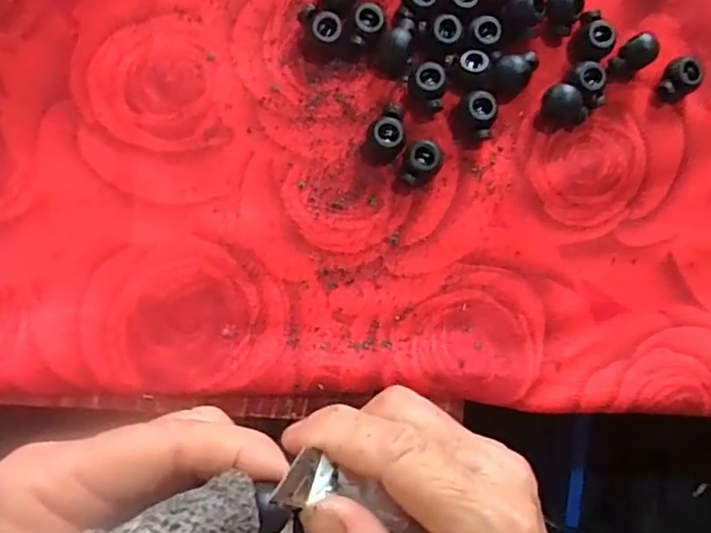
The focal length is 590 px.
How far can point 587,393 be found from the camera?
0.770ft

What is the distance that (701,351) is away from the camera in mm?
241

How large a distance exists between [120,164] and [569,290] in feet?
0.603

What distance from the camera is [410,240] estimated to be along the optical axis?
0.236 metres

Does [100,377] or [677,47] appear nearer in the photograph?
[100,377]

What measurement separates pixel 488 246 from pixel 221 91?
0.401 feet

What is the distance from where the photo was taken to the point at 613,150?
0.796 feet

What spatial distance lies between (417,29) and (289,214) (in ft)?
0.295

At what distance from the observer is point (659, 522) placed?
0.568 meters

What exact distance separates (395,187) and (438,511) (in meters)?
0.124

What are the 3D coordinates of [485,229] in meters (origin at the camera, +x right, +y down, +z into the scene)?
(0.053, -0.015, 0.239)

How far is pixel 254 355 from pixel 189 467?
0.060 meters

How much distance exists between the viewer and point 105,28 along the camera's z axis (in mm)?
229

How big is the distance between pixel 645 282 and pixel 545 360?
0.184 feet

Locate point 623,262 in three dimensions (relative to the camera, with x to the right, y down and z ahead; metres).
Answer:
(0.113, -0.002, 0.245)

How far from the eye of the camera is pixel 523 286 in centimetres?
24.1

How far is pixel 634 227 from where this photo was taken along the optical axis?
24.6cm

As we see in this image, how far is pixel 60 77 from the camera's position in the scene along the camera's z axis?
0.226 metres

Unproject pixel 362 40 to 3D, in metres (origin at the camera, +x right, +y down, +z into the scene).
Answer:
(0.003, -0.089, 0.234)

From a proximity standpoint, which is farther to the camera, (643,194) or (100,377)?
(643,194)
